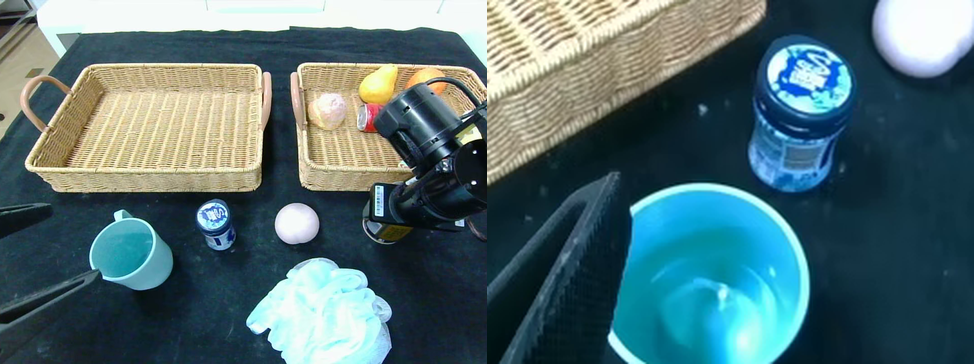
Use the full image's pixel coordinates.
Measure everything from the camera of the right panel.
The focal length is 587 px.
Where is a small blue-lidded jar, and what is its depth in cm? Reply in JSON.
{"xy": [800, 111], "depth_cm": 27.2}
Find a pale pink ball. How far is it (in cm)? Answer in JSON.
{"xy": [928, 20], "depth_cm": 35.5}
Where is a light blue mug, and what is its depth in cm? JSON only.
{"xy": [708, 288], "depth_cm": 30.1}
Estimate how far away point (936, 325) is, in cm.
31.7
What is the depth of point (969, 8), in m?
0.359
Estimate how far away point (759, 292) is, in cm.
29.2
